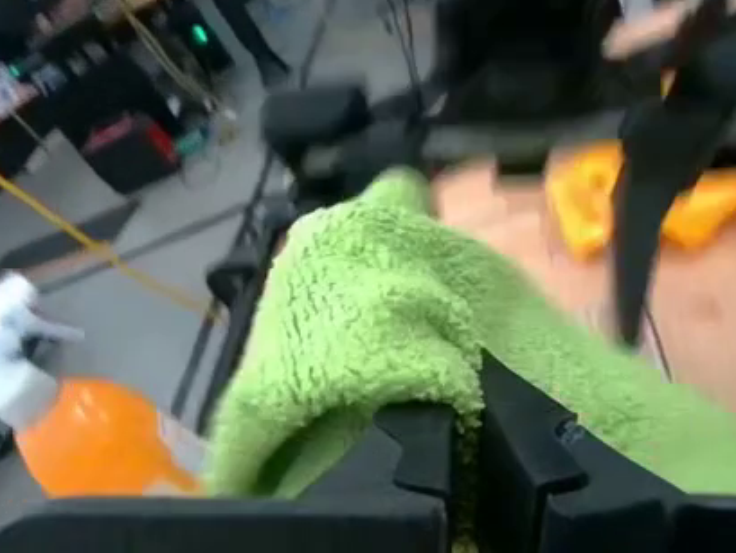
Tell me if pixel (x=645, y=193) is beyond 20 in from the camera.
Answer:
no
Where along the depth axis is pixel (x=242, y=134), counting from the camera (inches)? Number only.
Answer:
150.1
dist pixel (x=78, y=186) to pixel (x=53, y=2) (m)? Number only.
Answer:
1.412
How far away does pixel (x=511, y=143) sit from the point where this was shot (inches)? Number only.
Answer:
8.4
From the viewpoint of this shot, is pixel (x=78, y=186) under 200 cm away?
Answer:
no
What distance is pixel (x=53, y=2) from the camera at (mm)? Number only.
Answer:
3895
